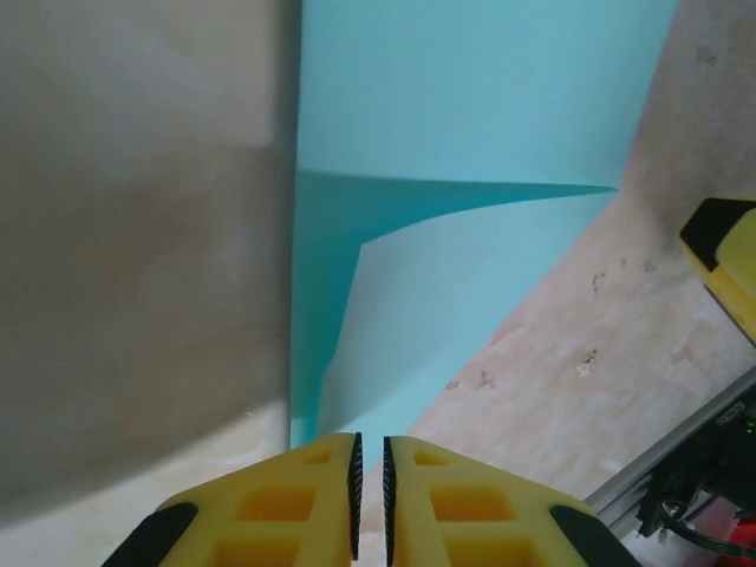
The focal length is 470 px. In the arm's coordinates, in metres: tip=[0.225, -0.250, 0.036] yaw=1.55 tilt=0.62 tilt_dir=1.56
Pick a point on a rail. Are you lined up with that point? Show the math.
Rail: pixel (645, 466)
Where the gripper would land if lowered vertically: (317, 396)
Error right in the picture ~ 0.229 m
Error up in the picture ~ -0.159 m
Picture right, in the arm's axes = (cos(yaw), sin(yaw)) = (cos(1.55), sin(1.55)) = (0.021, 1.000)
Picture up, in the arm's axes = (-sin(yaw), cos(yaw)) = (-1.000, 0.021)
Move = error right * picture right + error up * picture up = 0.229 * (0.021, 1.000) + (-0.159) * (-1.000, 0.021) = (0.164, 0.226) m
New position = tip + move = (0.225, -0.250) + (0.164, 0.226) = (0.389, -0.024) m
Length of the move = sqrt(0.164**2 + 0.226**2) = 0.279 m
Lined up (within 0.02 m)? 0.279 >= 0.02, so no
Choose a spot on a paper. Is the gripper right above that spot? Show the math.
Paper: pixel (473, 106)
Where the gripper would land if lowered vertically: (317, 396)
Error right in the picture ~ 0.042 m
Error up in the picture ~ 0.063 m
Picture right, in the arm's axes = (cos(yaw), sin(yaw)) = (cos(1.55), sin(1.55)) = (0.021, 1.000)
Picture up, in the arm's axes = (-sin(yaw), cos(yaw)) = (-1.000, 0.021)
Move = error right * picture right + error up * picture up = 0.042 * (0.021, 1.000) + 0.063 * (-1.000, 0.021) = (-0.062, 0.043) m
New position = tip + move = (0.225, -0.250) + (-0.062, 0.043) = (0.163, -0.207) m
Length of the move = sqrt((-0.062)**2 + 0.043**2) = 0.075 m
Lined up (within 0.02 m)? 0.075 >= 0.02, so no
